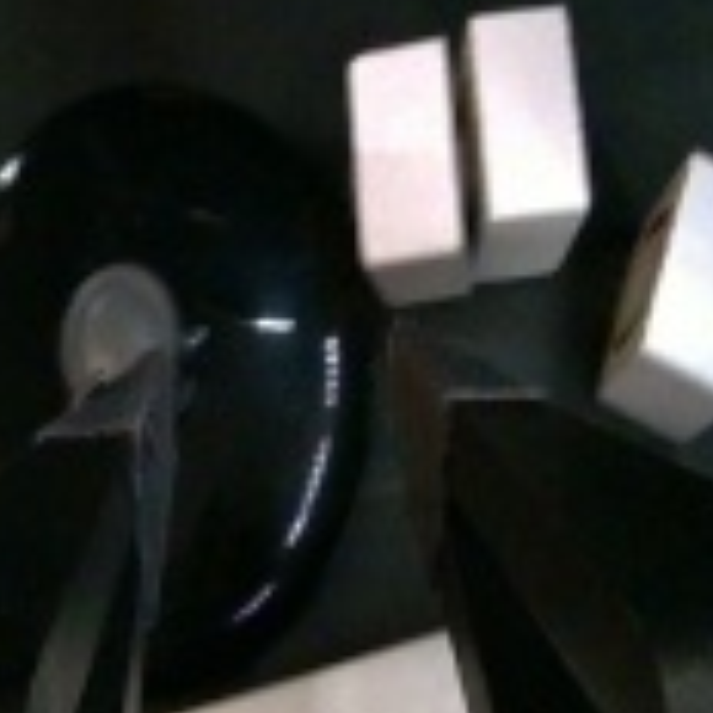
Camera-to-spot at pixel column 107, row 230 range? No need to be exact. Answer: 226 mm
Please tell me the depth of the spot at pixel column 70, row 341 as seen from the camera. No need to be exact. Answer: 209 mm
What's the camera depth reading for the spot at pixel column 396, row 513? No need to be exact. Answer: 228 mm
